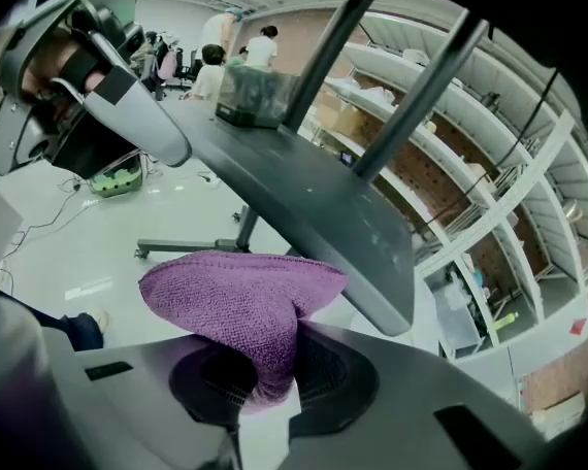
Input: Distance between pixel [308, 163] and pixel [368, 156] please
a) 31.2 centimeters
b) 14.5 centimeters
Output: b) 14.5 centimeters
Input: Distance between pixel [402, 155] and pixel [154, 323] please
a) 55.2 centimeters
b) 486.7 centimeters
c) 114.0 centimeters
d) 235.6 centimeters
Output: d) 235.6 centimeters
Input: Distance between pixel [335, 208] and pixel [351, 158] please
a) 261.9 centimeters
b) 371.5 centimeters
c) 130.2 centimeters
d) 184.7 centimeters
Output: c) 130.2 centimeters
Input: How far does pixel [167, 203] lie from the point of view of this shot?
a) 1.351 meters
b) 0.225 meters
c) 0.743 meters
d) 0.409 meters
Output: c) 0.743 meters
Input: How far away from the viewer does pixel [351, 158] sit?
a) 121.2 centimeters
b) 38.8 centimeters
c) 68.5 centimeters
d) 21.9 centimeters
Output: a) 121.2 centimeters
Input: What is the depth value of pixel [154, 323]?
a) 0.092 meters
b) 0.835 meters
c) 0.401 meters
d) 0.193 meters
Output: c) 0.401 meters
